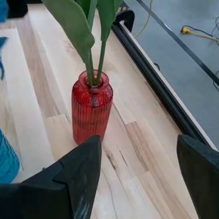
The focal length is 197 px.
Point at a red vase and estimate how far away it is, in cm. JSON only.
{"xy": [92, 115], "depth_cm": 24.8}
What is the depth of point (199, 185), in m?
0.08
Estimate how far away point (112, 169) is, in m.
0.31
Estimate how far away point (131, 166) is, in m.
0.31
